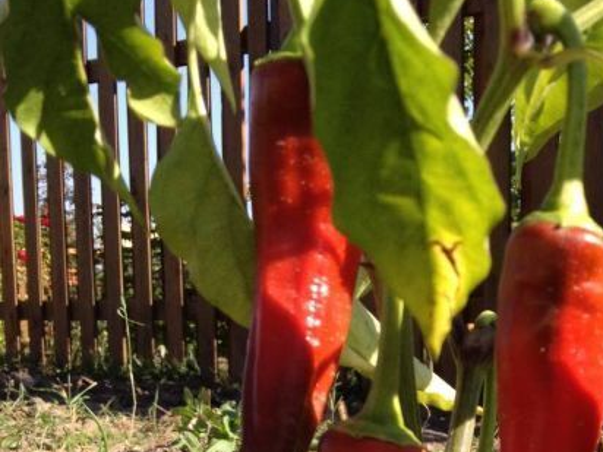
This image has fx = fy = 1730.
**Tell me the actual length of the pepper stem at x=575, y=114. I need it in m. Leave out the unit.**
0.056

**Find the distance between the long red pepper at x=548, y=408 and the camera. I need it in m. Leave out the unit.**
0.443

